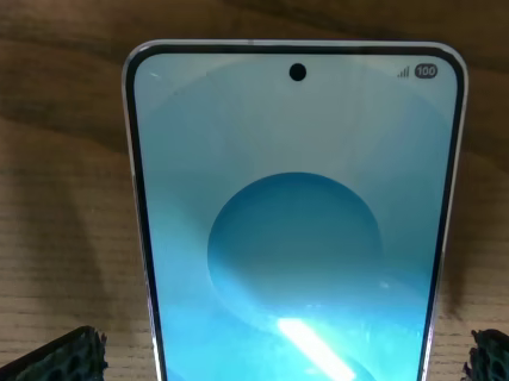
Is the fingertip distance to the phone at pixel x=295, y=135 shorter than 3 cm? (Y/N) N
